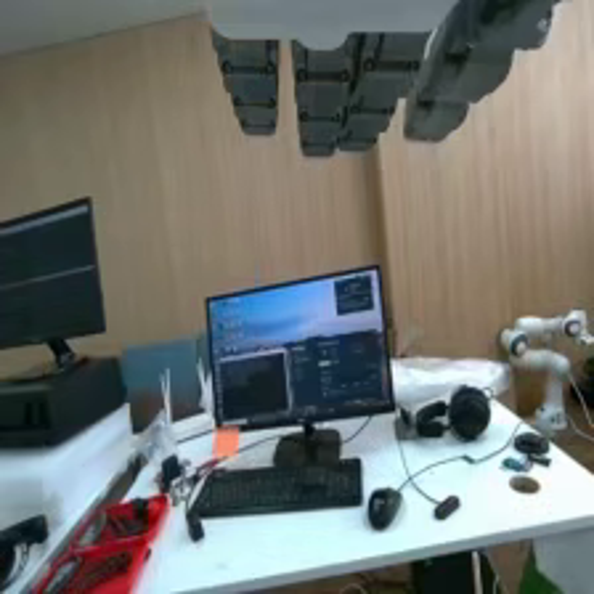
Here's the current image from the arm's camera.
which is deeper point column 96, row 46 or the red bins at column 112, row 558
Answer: point column 96, row 46
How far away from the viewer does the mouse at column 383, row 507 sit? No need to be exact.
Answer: 0.8m
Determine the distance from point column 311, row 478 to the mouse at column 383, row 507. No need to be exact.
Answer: 0.2m
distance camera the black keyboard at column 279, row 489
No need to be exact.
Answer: 1.0m
